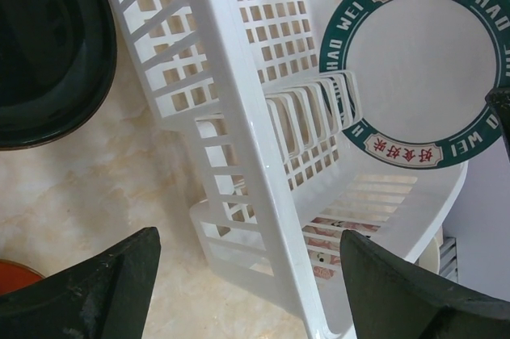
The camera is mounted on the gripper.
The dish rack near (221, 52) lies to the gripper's left.
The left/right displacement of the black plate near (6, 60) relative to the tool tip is 144 mm to the left.
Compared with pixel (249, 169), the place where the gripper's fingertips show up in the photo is lower.
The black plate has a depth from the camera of 206 mm.
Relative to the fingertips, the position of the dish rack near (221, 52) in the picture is higher.
